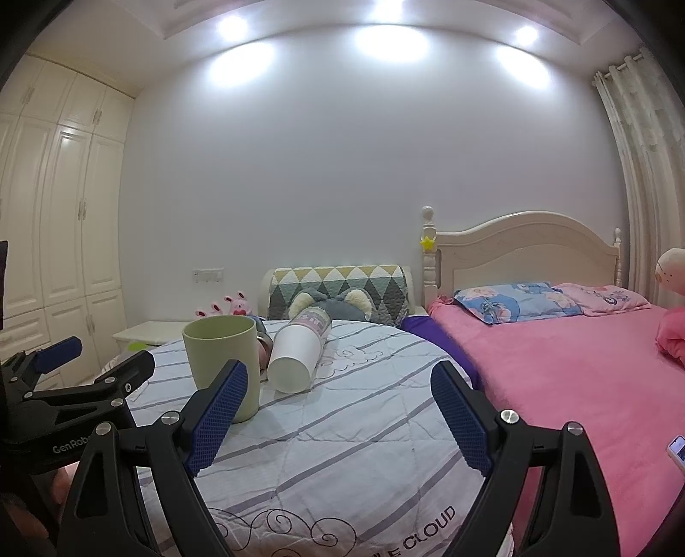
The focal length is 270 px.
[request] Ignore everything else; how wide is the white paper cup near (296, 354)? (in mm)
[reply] 57 millimetres
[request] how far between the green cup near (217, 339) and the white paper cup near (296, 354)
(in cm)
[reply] 11.3 centimetres
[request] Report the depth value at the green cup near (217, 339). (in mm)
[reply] 212 millimetres
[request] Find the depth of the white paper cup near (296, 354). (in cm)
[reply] 30.5 centimetres
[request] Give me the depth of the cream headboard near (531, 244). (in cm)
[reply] 123.8 centimetres
